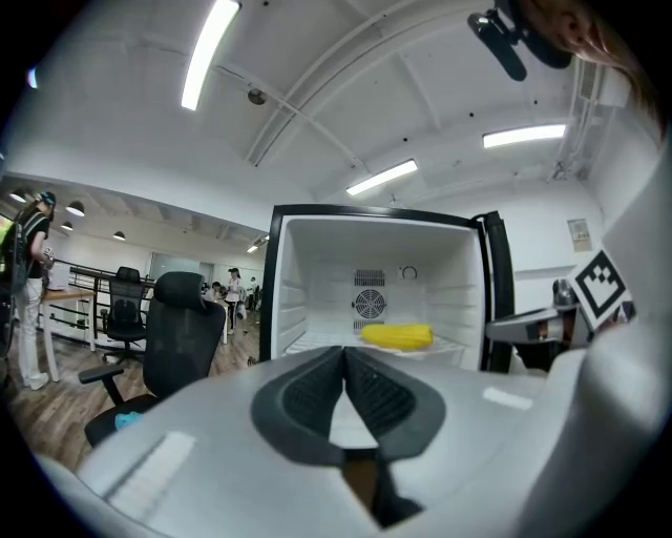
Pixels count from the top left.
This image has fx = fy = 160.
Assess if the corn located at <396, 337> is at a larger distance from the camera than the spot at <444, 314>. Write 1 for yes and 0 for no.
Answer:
0
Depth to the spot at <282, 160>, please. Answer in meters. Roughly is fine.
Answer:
2.53 meters
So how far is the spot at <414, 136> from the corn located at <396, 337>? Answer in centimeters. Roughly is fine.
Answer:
276 centimeters
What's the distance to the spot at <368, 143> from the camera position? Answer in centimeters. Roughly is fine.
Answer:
203 centimeters
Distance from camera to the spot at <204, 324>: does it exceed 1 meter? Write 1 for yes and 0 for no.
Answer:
0
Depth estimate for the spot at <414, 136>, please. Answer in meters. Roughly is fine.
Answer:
1.78 meters
